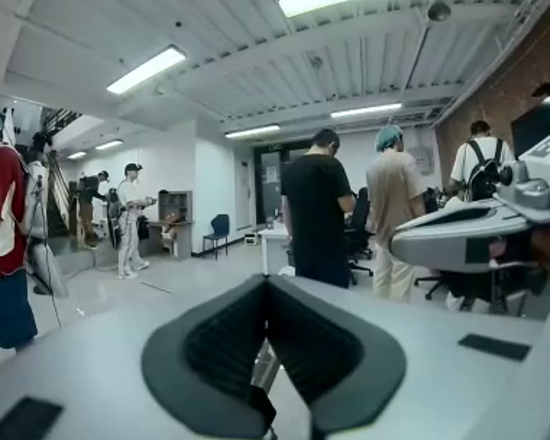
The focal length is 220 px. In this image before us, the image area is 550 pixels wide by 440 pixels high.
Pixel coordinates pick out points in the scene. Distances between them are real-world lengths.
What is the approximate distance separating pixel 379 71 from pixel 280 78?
150.0cm

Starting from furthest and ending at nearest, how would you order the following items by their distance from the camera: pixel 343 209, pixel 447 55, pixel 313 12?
pixel 447 55
pixel 313 12
pixel 343 209

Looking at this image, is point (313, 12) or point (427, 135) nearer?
point (313, 12)

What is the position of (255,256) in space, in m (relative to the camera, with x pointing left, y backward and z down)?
(0.361, -4.147, 0.700)

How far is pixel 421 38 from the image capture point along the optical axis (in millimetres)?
1506

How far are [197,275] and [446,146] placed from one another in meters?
5.37

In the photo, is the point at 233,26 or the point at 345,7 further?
the point at 233,26

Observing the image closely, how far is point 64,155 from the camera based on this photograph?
4397mm

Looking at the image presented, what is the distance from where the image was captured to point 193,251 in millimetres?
4063

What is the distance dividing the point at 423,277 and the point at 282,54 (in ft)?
10.29

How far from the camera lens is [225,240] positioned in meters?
4.64

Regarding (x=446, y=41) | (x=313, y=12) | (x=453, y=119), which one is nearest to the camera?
(x=313, y=12)

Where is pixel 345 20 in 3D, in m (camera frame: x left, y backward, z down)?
(-0.746, -1.519, -1.895)

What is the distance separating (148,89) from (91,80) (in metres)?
0.87

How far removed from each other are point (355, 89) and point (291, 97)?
1.11m

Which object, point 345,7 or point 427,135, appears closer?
point 345,7

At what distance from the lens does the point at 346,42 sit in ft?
6.25

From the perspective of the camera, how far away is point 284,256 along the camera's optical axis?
157.70 inches

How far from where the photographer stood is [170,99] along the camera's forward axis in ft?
9.92

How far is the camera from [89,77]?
1.97 m

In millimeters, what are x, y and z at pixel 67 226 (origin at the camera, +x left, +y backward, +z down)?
(4944, -4033, 438)

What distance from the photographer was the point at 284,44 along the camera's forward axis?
179.0 centimetres
